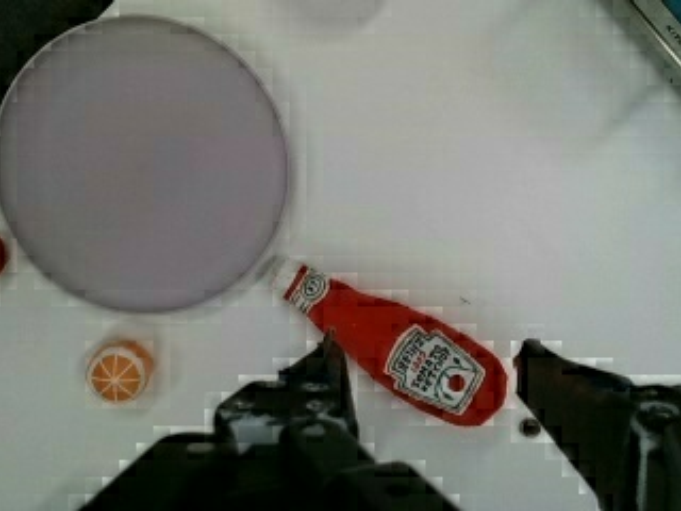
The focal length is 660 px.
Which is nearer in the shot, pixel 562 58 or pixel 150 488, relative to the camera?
pixel 150 488

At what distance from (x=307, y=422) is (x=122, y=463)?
1.611 ft

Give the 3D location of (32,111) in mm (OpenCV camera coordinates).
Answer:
(-243, -114, 509)

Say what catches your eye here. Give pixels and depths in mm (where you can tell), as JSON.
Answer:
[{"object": "orange slice", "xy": [118, 371], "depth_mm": 528}, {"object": "grey-lilac plate", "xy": [143, 160]}, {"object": "Ketchup", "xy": [394, 345], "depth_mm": 517}]

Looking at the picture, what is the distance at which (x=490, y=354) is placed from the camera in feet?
1.719

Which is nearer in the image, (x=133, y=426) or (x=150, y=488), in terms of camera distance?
(x=150, y=488)

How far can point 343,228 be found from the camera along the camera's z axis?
0.559 meters

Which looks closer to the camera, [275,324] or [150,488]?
[150,488]

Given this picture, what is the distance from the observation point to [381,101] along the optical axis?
0.564m

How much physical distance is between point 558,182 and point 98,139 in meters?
0.388

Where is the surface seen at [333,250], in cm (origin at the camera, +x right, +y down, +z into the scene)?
(-0.6, -0.5, 55.8)

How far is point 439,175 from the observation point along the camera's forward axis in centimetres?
56.7

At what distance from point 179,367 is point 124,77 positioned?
0.798 ft

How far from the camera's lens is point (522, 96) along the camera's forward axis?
574mm

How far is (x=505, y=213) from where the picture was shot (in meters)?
0.572

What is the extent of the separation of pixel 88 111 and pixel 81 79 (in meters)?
0.025

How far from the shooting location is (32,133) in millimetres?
511

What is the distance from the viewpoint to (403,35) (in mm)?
566
